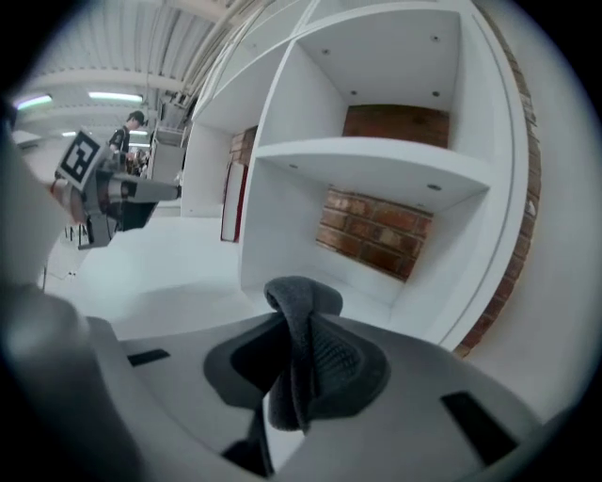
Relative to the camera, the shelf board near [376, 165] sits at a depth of 10.8 cm.
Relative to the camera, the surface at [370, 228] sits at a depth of 39.1 cm.
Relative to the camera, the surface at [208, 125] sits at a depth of 54.5 cm.
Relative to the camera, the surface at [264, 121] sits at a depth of 17.0 cm.
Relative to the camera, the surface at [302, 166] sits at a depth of 18.9 cm.
